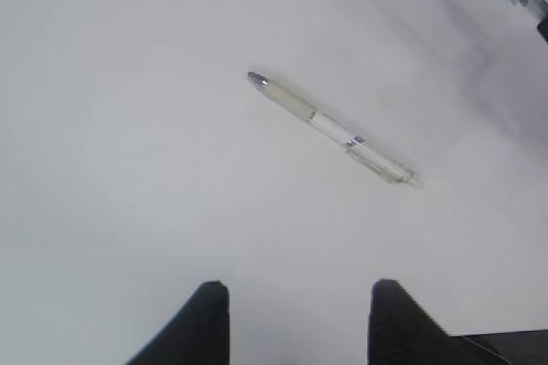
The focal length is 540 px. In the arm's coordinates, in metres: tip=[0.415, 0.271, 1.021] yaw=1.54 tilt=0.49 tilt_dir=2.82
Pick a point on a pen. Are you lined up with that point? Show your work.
Pen: pixel (360, 150)
Going straight down, the gripper lands at: (238, 260)
Error right in the picture: about 0.084 m
Error up in the picture: about 0.079 m
Picture right, in the arm's axes = (cos(yaw), sin(yaw)) = (cos(1.54), sin(1.54)) = (0.031, 1.000)
Picture up, in the arm's axes = (-sin(yaw), cos(yaw)) = (-1.000, 0.031)
Move = error right * picture right + error up * picture up = 0.084 * (0.031, 1.000) + 0.079 * (-1.000, 0.031) = (-0.076, 0.086) m
New position = tip + move = (0.415, 0.271) + (-0.076, 0.086) = (0.339, 0.357) m
Distance to move = sqrt((-0.076)^2 + 0.086^2) = 0.115 m
Lined up (within 0.02 m)? 0.115 >= 0.02, so no
